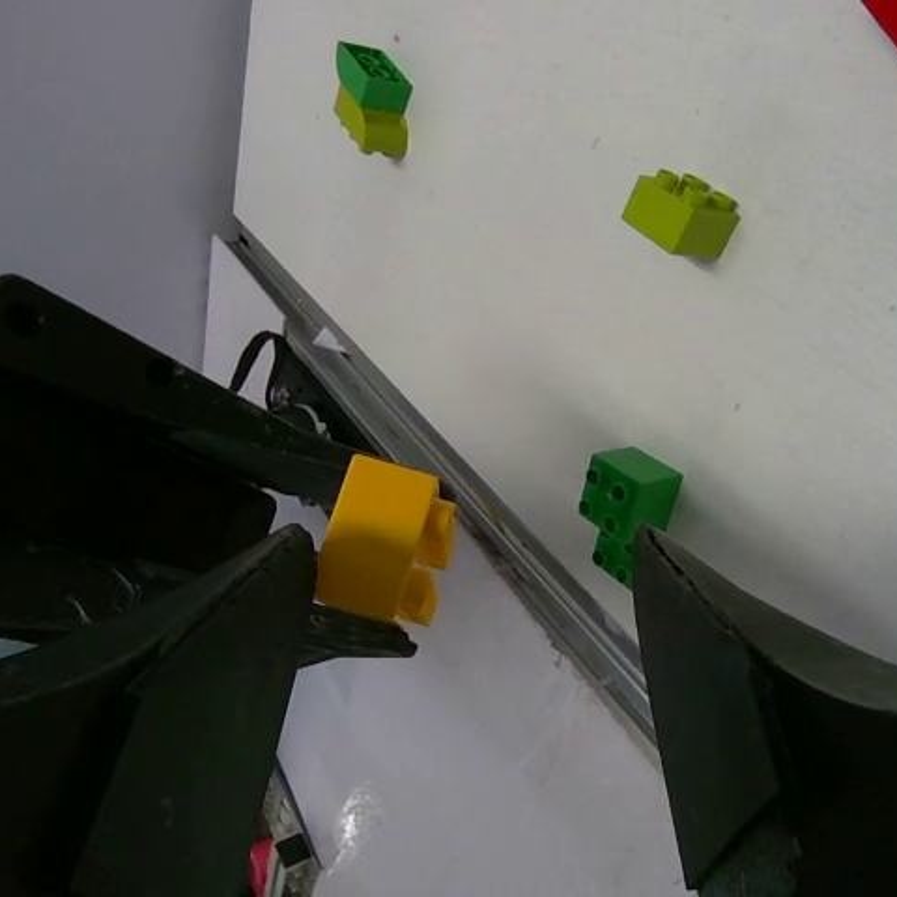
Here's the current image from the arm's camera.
> Pick the item nearer the photo's right edge: the lime brick located at (673, 210) or the small green brick located at (369, 75)?
The lime brick.
> Which of right or left would make the claim 'the lime brick located at (673, 210) isn't on the gripper's ___' a lie, judging by the camera view?
Right.
> Ranking the objects by how close they appear to the image's bottom edge, closest first, does the lime brick located at (673, 210) rank above the small green brick located at (369, 75)?
Yes.
> Is 'go right' good advice for getting the gripper to the small green brick located at (369, 75), judging by the camera view?
No.
